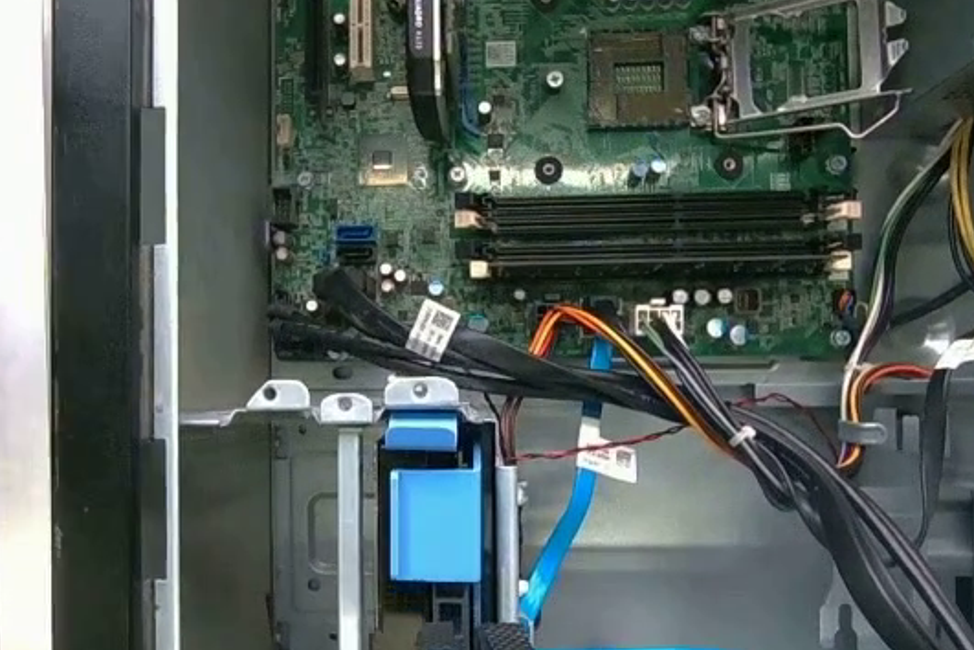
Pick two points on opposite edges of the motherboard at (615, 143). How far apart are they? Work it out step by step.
Actual size ≈ 24.4 cm
Opposite edges: (274, 143), (850, 143)
Size in pixels = 850 - 274 = 576 px
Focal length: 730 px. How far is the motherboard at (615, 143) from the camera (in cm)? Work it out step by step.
Depth = focal length · actual size / size in pixels = 730 · 24.4 / 576 = 30.9 cm
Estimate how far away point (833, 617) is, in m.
0.26
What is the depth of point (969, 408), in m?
0.23
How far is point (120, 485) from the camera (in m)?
0.16
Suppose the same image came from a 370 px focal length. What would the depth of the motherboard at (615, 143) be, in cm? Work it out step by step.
Depth = focal length · actual size / size in pixels = 370 · 24.4 / 576 = 15.7 cm
